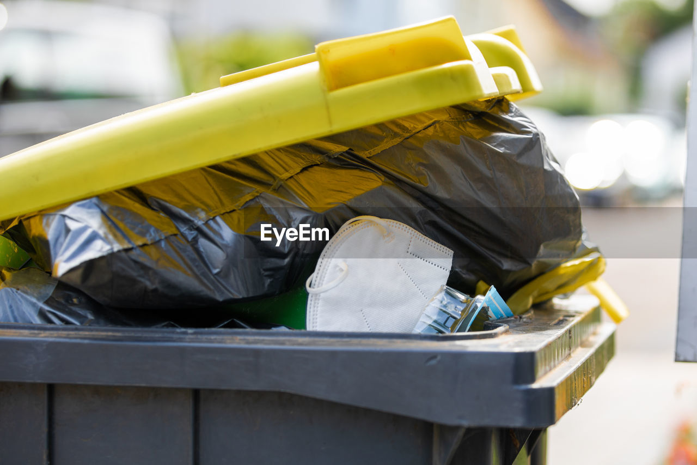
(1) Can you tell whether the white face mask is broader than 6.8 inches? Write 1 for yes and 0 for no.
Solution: 0
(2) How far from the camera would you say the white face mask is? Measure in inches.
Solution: 29.8 inches.
